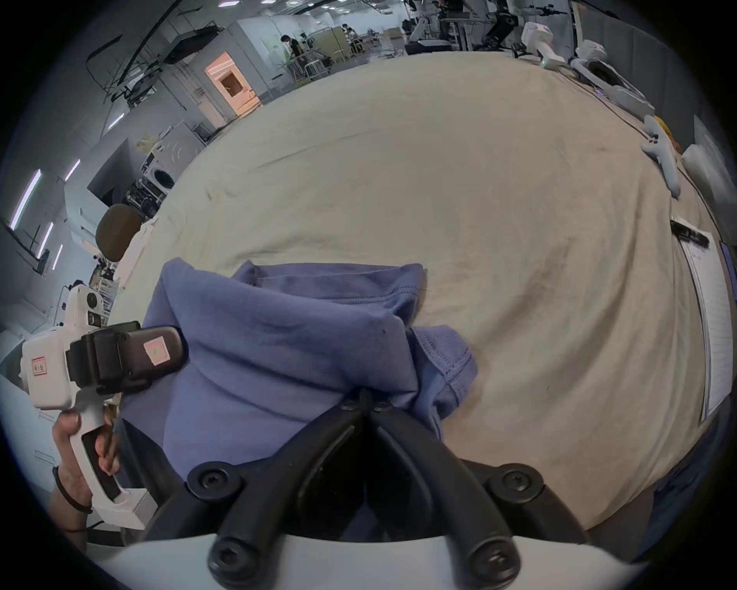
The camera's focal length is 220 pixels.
The distance from the camera to pixel column 433, row 160 is 16.1 cm.
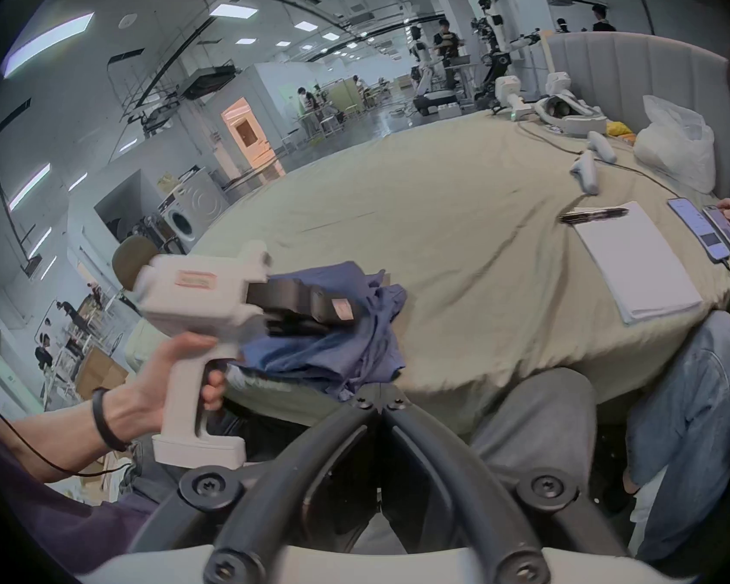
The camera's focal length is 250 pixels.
The distance from the camera to pixel column 220, row 200 is 250.1 cm.
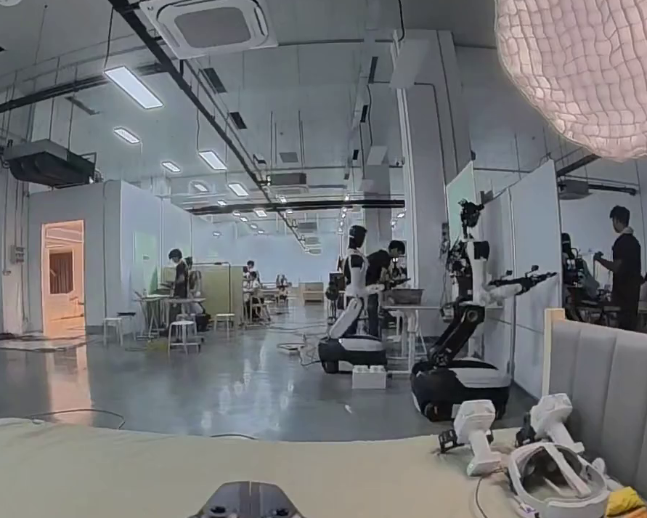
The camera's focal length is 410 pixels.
The distance from the camera to pixel column 458, row 250 is 285.3 cm.
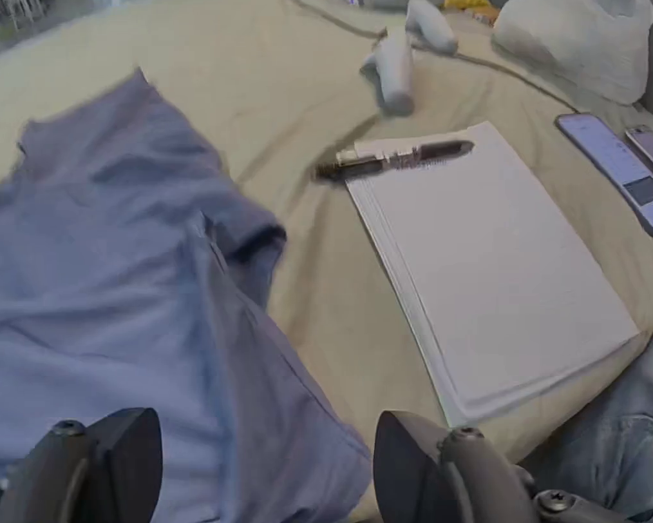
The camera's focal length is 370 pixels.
The distance from the camera to pixel column 129, row 53 is 46.5 cm.
